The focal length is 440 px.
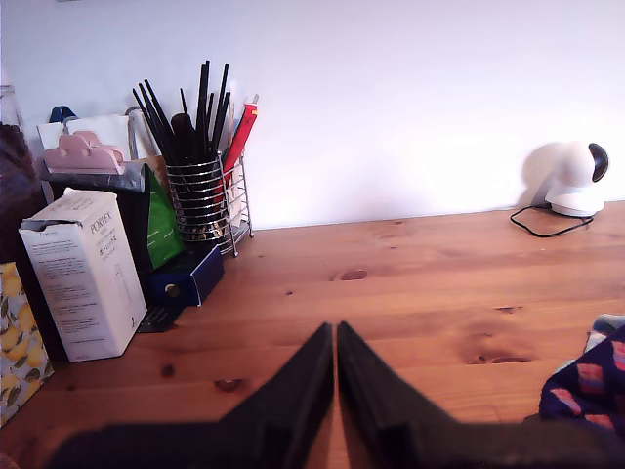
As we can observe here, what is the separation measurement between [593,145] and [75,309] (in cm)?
75.4

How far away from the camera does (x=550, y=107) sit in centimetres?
70.8

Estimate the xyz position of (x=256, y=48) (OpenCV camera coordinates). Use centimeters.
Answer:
(-10.3, -30.0, 68.2)

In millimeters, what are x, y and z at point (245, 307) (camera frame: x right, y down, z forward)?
(-100, 83, 570)

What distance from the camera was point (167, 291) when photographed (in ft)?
1.827

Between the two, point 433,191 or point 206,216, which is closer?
point 206,216

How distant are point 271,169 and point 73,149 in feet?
1.045

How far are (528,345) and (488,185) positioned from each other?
1.314 ft

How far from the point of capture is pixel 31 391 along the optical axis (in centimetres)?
42.8

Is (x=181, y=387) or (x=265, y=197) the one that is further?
(x=265, y=197)

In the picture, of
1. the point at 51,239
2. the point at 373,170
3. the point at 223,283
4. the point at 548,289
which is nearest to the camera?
the point at 51,239

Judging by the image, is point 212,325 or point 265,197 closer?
point 212,325

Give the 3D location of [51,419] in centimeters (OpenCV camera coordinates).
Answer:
(-24.7, 16.1, 40.4)

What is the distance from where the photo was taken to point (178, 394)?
416 millimetres

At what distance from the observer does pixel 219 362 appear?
17.99 inches

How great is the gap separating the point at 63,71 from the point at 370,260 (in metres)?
0.557

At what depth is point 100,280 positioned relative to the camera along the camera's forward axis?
0.435 meters

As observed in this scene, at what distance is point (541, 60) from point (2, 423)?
2.680 feet

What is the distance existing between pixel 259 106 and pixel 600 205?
56.2 cm

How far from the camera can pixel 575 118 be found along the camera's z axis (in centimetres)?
71.3

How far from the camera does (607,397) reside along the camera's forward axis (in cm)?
29.7

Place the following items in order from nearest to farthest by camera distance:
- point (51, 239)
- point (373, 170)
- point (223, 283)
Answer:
point (51, 239), point (223, 283), point (373, 170)

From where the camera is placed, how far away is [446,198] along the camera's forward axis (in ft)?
2.518
